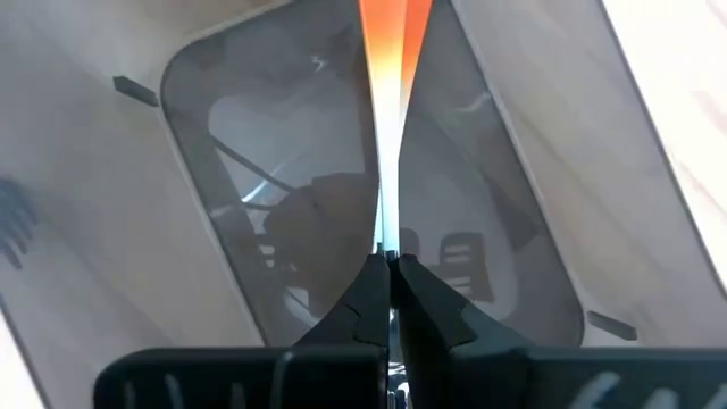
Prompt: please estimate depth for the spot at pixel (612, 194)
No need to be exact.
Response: 15 cm.

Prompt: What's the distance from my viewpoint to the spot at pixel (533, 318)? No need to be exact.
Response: 15 cm.

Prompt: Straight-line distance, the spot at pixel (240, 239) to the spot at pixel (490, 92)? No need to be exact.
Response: 12 cm.

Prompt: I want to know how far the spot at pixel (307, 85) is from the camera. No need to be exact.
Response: 15 cm.

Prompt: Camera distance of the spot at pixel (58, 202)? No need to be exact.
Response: 14 cm.

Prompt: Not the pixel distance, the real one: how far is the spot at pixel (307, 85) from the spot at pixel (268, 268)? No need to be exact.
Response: 7 cm.

